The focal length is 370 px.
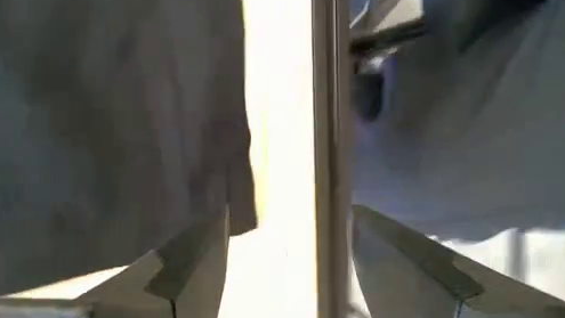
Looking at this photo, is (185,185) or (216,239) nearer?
(216,239)

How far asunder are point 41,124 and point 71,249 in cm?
4.5

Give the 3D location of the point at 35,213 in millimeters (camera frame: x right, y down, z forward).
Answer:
(-84, 19, 119)

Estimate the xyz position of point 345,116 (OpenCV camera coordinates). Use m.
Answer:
(0.027, -0.019, 0.167)

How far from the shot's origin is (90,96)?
0.12 metres

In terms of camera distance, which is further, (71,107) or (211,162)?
(211,162)

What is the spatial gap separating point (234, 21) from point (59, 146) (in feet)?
0.27

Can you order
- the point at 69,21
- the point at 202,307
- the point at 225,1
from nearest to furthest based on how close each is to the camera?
the point at 202,307 < the point at 69,21 < the point at 225,1

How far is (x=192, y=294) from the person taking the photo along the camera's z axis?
0.07m

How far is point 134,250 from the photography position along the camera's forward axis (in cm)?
13.5

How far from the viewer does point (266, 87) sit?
6.07 inches

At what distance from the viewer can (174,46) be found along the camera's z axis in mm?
137

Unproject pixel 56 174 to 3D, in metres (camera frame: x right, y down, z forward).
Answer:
(-0.078, 0.006, 0.121)

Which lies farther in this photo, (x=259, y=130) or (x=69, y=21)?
(x=259, y=130)

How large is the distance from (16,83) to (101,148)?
1.33 inches

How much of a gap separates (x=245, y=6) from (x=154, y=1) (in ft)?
0.12

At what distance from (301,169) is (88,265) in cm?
9.2

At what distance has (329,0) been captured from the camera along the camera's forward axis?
161 millimetres

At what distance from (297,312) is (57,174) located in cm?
11.5

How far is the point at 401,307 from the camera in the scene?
78 mm

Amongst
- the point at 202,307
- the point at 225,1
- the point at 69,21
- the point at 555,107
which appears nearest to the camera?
the point at 202,307

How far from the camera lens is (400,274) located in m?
0.08

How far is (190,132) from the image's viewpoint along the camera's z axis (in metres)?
0.14
